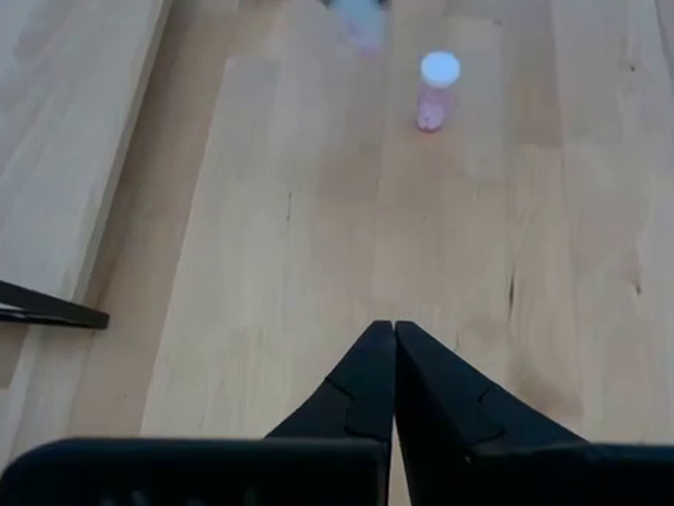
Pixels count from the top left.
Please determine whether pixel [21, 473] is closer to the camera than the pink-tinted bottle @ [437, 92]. Yes
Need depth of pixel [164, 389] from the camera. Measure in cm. 32.3 centimeters
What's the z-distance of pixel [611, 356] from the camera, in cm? 31.9 centimeters
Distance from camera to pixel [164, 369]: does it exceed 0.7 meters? No
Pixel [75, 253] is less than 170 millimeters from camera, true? No
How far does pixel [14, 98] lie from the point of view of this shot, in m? 0.360 meters
